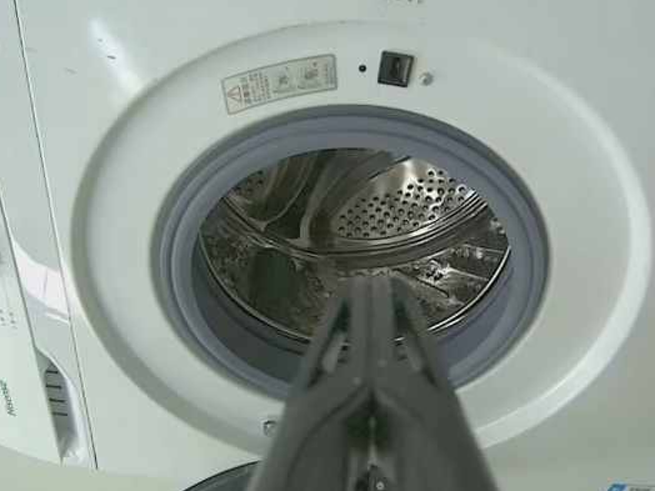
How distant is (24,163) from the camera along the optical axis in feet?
1.543

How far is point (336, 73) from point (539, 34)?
13.6 cm

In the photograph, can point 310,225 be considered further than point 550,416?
Yes

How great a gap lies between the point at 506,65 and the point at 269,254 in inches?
23.08

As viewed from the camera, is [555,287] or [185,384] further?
[185,384]

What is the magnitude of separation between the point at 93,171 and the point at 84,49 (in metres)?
0.097

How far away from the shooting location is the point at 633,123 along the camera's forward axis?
0.421 m

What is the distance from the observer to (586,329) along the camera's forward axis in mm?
562

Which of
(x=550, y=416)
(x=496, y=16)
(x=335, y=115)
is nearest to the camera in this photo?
(x=496, y=16)

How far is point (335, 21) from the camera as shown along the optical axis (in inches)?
15.44

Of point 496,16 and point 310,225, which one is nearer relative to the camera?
point 496,16

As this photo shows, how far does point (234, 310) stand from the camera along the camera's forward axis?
0.656m

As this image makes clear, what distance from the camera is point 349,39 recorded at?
0.415 metres

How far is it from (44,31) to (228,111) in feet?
0.411

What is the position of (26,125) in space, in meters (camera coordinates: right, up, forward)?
(-0.212, 0.085, 0.450)

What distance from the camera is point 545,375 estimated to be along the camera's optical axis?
60.2cm

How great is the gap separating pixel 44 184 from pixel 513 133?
0.352 m

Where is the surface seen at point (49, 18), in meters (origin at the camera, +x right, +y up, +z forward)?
(-0.176, 0.144, 0.402)

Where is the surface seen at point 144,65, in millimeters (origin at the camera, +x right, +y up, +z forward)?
(-121, 118, 417)

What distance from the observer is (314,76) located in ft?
1.426

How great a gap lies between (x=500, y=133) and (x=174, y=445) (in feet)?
1.539

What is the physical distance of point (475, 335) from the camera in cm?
60.4

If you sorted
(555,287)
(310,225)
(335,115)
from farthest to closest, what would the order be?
(310,225) → (555,287) → (335,115)
